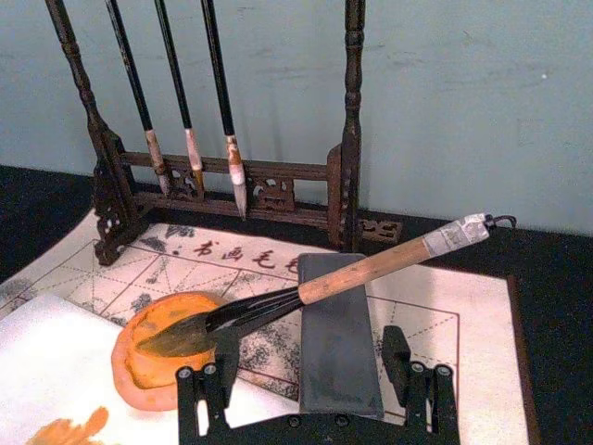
Input: How far off is the surface at (384, 125) from whoever took this picture? Use centimetres. Reply in plain English.
Output: The camera is separated from the surface at (384, 125) by 38.7 centimeters.
Input: Estimate the camera's range to the grey block at (335, 335). Use centimetres. Reply in plain English.
Output: The depth at the grey block at (335, 335) is 21.9 centimeters.
Input: What is the Euclidean distance between the surface at (82, 176) and the grey block at (335, 335)? Use centimetres. Reply in plain English.
Output: The grey block at (335, 335) lies at a distance from the surface at (82, 176) of about 55.0 centimeters.
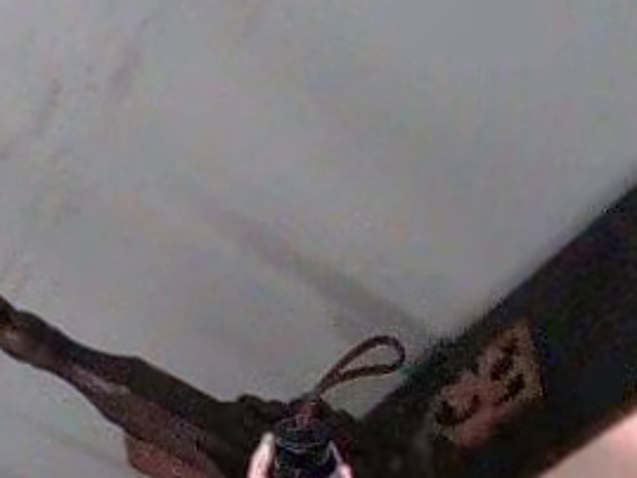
Input: How far off is the surface at (410, 337) from whoever took this picture? Use centimetres. Reply in plain English.
Output: The camera is separated from the surface at (410, 337) by 39.0 centimeters.
Input: Estimate the camera's range to the surface at (403, 323). Use centimetres. Reply in plain English.
Output: The depth at the surface at (403, 323) is 38.6 centimeters.
Input: What is the Euclidean distance between the surface at (403, 323) and the surface at (214, 412)? Use centimetres. Reply in plain English.
Output: The surface at (214, 412) lies at a distance from the surface at (403, 323) of about 14.8 centimeters.
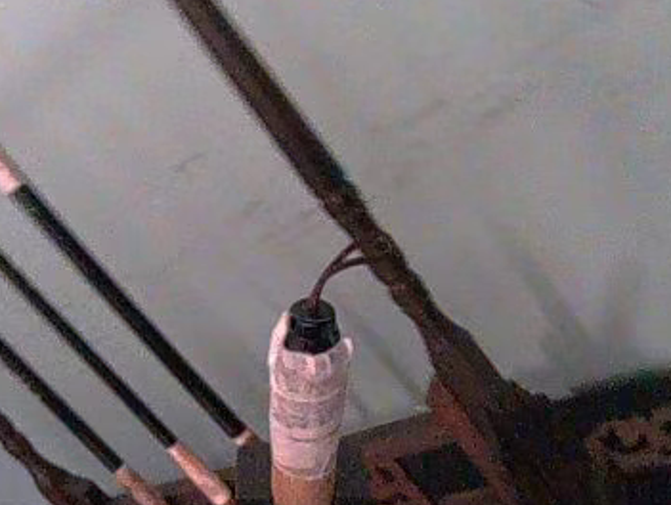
Input: How far off is the capped brush at (308, 406) from whoever took this picture? Use centimetres. Reply in plain English.
Output: The camera is separated from the capped brush at (308, 406) by 12.8 centimeters.
Input: Estimate the camera's range to the surface at (115, 461). Use centimetres. Reply in plain English.
Output: The depth at the surface at (115, 461) is 35.7 centimeters.
Input: What is the Euclidean distance between the capped brush at (308, 406) and the surface at (417, 77)? Use centimetres. Reply in plain English.
Output: The surface at (417, 77) lies at a distance from the capped brush at (308, 406) of about 24.0 centimeters.
